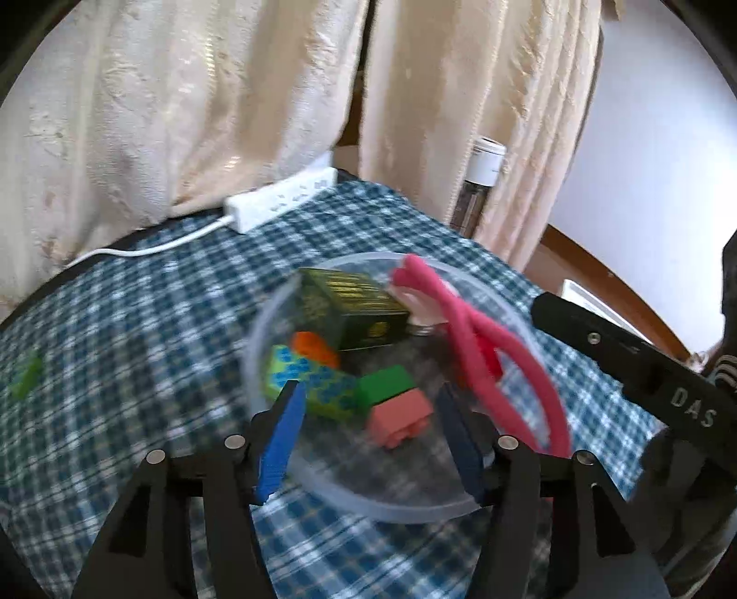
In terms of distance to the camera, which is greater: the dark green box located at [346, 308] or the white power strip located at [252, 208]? the white power strip
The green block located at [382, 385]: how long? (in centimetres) 3.6 cm
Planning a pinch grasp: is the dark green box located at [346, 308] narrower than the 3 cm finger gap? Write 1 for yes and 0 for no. 0
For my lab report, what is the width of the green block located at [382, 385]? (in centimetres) 1.9 cm
